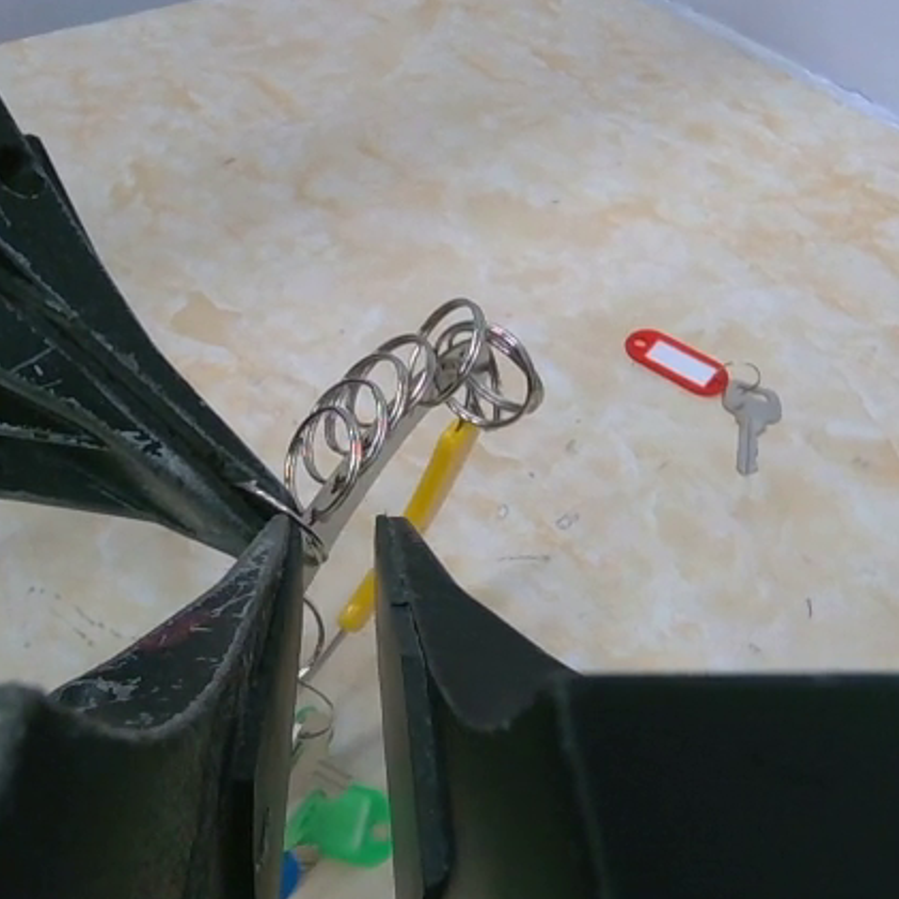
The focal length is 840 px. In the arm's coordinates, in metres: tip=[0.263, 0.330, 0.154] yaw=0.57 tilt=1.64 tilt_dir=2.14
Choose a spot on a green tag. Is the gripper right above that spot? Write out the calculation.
Green tag: pixel (349, 825)
Going straight down, the gripper lands at: (325, 808)
Offset right in the picture ≈ 0.007 m
Offset up in the picture ≈ -0.004 m
Picture right, in the arm's axes = (cos(yaw), sin(yaw)) = (cos(0.57), sin(0.57)) = (0.842, 0.540)
Picture up, in the arm's axes = (-sin(yaw), cos(yaw)) = (-0.540, 0.842)
Move = offset right × picture right + offset up × picture up = 0.007 × (0.842, 0.540) + (-0.004) × (-0.540, 0.842) = (0.008, 0.000) m
Goal = tip + move = (0.263, 0.330) + (0.008, 0.000) = (0.271, 0.330) m
Length of the move = √(0.008² + 0.000²) = 0.008 m
Lined up (within 0.02 m)? 0.008 < 0.02, so yes
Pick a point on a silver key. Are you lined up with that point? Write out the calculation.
Silver key: pixel (756, 408)
Going straight down, the gripper lands at: (325, 808)
Offset right in the picture ≈ 0.185 m
Offset up in the picture ≈ 0.169 m
Picture right, in the arm's axes = (cos(yaw), sin(yaw)) = (cos(0.57), sin(0.57)) = (0.842, 0.540)
Picture up, in the arm's axes = (-sin(yaw), cos(yaw)) = (-0.540, 0.842)
Move = offset right × picture right + offset up × picture up = 0.185 × (0.842, 0.540) + 0.169 × (-0.540, 0.842) = (0.065, 0.242) m
Goal = tip + move = (0.263, 0.330) + (0.065, 0.242) = (0.328, 0.572) m
Length of the move = √(0.065² + 0.242²) = 0.251 m
Lined up (within 0.02 m)? 0.251 ≥ 0.02, so no
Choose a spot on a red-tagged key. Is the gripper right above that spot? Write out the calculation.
Red-tagged key: pixel (686, 366)
Going straight down, the gripper lands at: (325, 808)
Offset right in the picture ≈ 0.158 m
Offset up in the picture ≈ 0.190 m
Picture right, in the arm's axes = (cos(yaw), sin(yaw)) = (cos(0.57), sin(0.57)) = (0.842, 0.540)
Picture up, in the arm's axes = (-sin(yaw), cos(yaw)) = (-0.540, 0.842)
Move = offset right × picture right + offset up × picture up = 0.158 × (0.842, 0.540) + 0.190 × (-0.540, 0.842) = (0.030, 0.245) m
Goal = tip + move = (0.263, 0.330) + (0.030, 0.245) = (0.293, 0.575) m
Length of the move = √(0.030² + 0.245²) = 0.247 m
Lined up (within 0.02 m)? 0.247 ≥ 0.02, so no
